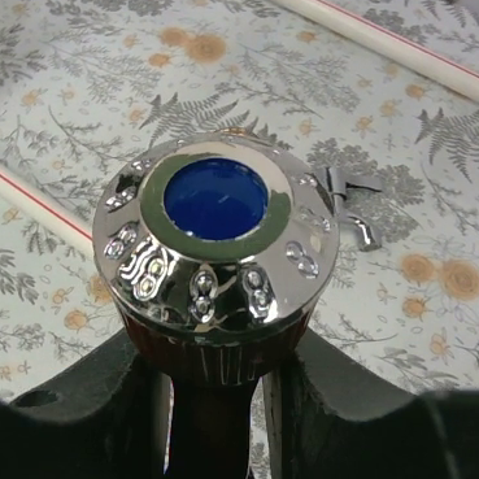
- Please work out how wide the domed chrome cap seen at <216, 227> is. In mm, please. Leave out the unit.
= 38
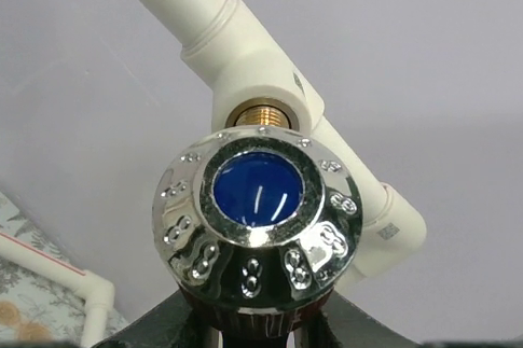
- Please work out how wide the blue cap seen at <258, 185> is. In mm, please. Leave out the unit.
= 18
